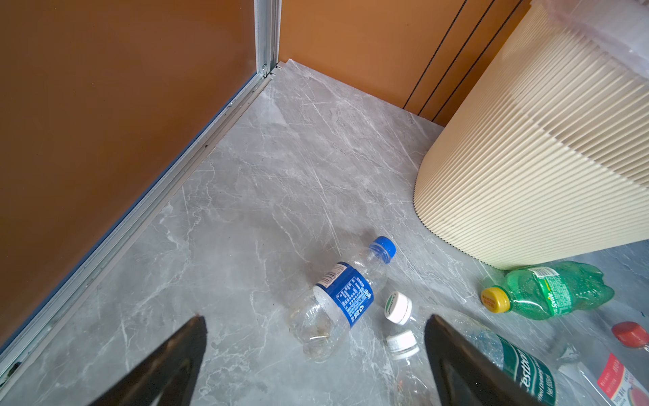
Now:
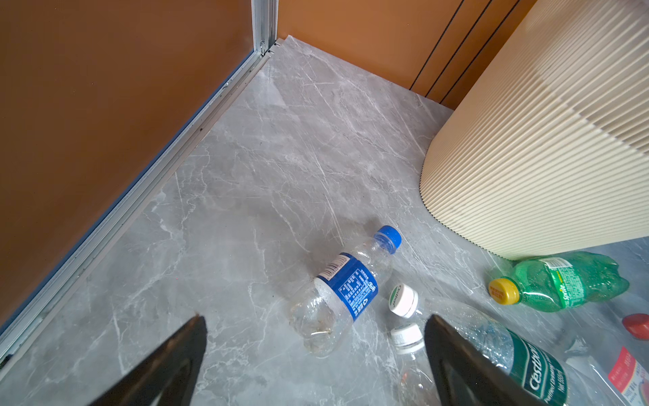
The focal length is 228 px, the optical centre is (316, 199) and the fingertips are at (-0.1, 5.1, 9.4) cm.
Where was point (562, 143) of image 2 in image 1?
[536, 159]
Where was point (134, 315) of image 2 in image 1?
[141, 322]
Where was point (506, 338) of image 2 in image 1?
[496, 344]
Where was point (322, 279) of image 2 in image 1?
[320, 286]
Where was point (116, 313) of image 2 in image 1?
[124, 320]
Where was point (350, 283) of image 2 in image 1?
[347, 290]
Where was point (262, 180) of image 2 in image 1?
[264, 194]
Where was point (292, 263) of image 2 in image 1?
[292, 273]
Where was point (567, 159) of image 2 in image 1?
[542, 173]
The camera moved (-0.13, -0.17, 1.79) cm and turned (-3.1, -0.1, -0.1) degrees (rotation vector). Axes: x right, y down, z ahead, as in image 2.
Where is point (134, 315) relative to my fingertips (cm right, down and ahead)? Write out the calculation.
In image 1: (141, 322)
Lens distortion: small, but non-square pixels can throw off triangulation
Depth ≈ 23.2 cm
Right of the camera ≈ -18.6 cm
Down from the camera ≈ 11.1 cm
From the fingertips = (right, down, depth) - fingertips = (-18.6, 11.1, 23.2) - (-0.1, 5.1, 9.4) = (-18.5, 6.0, 13.8) cm
Between the fingers? no
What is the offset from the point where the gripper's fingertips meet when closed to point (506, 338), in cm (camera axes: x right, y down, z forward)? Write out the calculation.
In image 1: (496, 344)
Lens distortion: small
With the camera's turn undone = (496, 344) rotated by (3.1, 0.1, 0.1) degrees = (491, 328)
Shift in x = 491 - 506 = -15 px
Pixels from centre = 491 - 316 = 175 px
Depth = (focal length · move right - pixels from centre · move ahead) / shift = (228 · (-0.13) - 175 · 1.79) / (-15) = (-29.64 - 313.25) / (-15) = -342.89 / (-15) = 22.9 cm
Right of the camera ≈ 19.2 cm
Down from the camera ≈ 13.1 cm
From the fingertips = (right, down, depth) - fingertips = (19.2, 13.1, 22.9) - (-0.1, 5.1, 9.4) = (19.3, 8.0, 13.5) cm
Between the fingers? no
